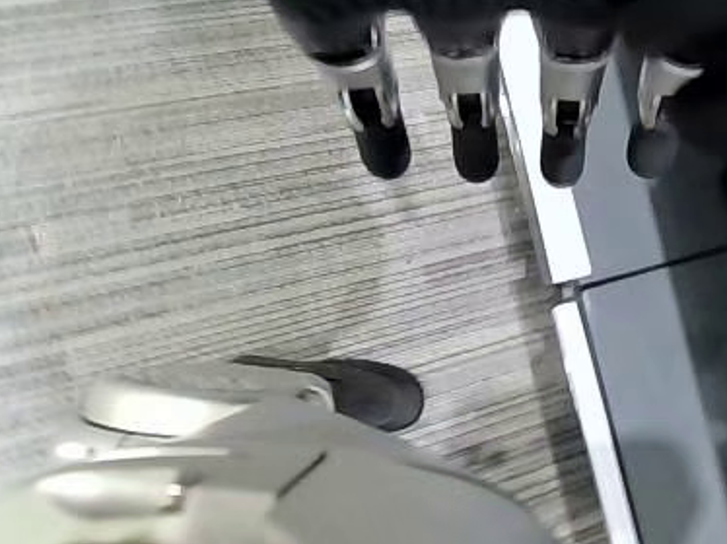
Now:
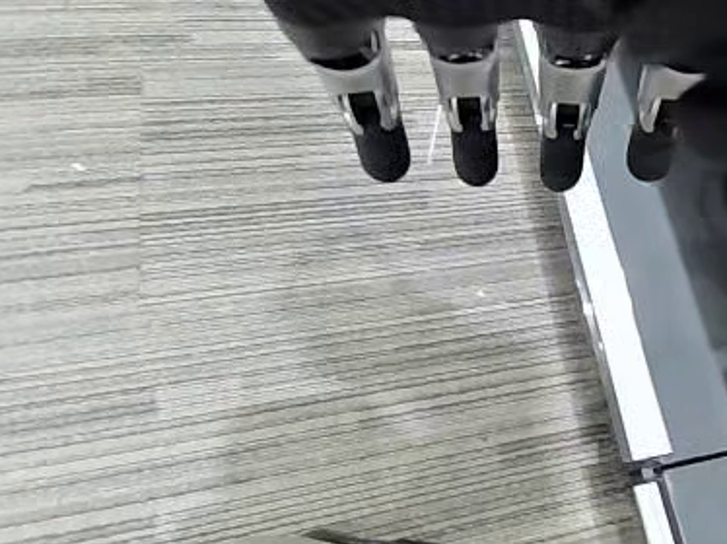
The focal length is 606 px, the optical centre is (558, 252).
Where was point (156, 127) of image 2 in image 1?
out of view
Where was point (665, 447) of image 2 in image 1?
[586, 269]
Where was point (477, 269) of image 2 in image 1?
hidden
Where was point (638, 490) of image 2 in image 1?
[558, 310]
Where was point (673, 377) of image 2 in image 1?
[595, 200]
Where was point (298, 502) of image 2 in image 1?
[217, 331]
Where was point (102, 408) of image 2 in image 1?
out of view
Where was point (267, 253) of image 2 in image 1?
[127, 63]
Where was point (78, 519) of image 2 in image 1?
out of view
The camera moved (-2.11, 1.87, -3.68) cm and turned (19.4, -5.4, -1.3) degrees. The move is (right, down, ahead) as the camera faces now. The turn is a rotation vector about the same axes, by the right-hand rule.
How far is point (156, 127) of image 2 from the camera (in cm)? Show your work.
In image 1: out of view, so can't triangulate
Estimated depth ~ 65.9 cm
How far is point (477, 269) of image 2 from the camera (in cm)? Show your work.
In image 1: hidden, so can't triangulate
Estimated depth ~ 66.3 cm
